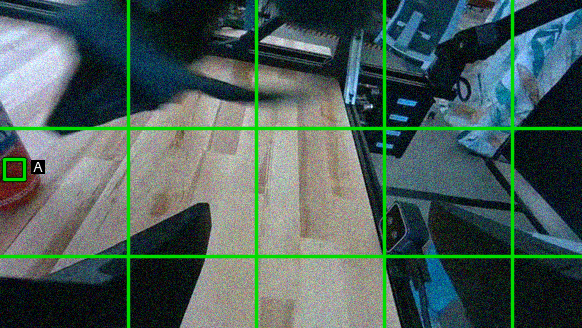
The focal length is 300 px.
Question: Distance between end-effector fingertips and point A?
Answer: 31.3 cm

